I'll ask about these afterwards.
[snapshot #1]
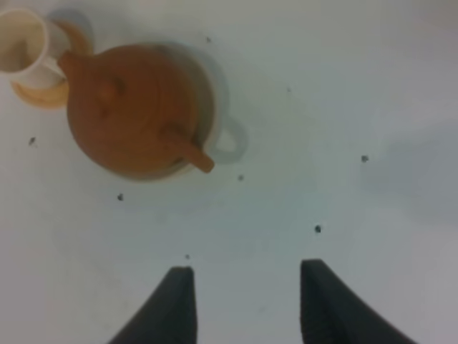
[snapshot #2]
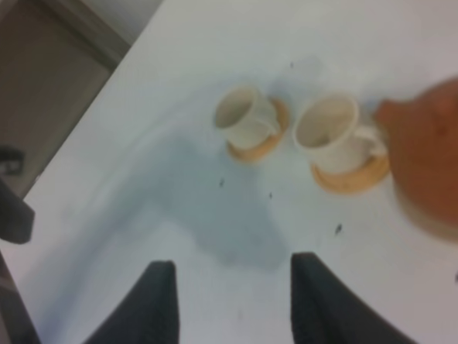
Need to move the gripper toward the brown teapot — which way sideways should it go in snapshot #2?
right
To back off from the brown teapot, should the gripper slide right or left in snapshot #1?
right
